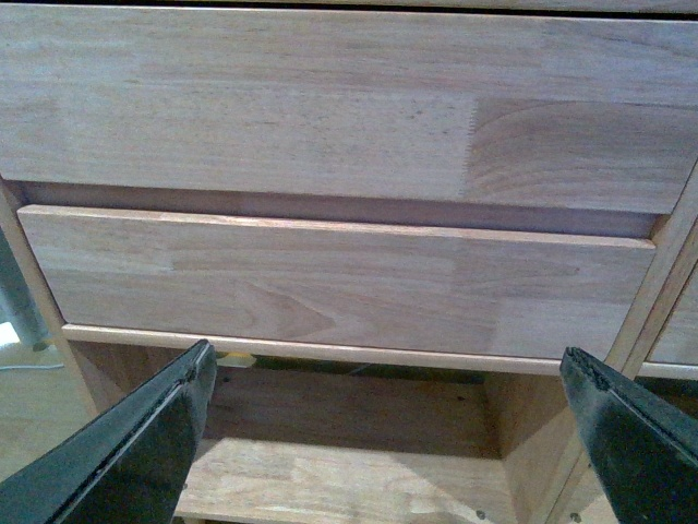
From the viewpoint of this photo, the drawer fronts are 39.0 centimetres away.
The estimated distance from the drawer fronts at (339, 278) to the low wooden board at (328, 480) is 43.9 centimetres.
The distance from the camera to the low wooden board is 68.4 centimetres.
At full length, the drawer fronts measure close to 54.3 centimetres.
